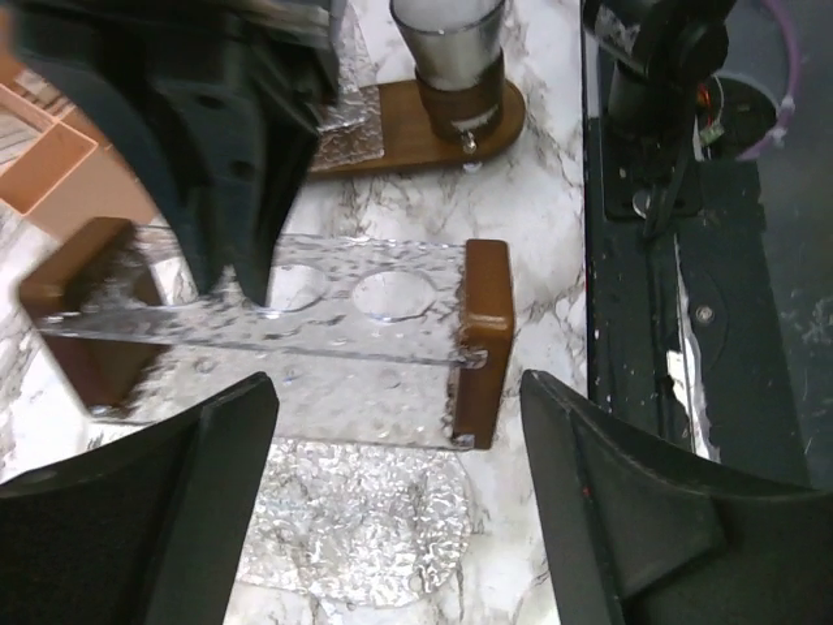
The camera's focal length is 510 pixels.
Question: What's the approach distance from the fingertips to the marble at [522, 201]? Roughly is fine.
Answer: approx. 0.27 m

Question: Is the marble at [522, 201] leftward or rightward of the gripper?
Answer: right

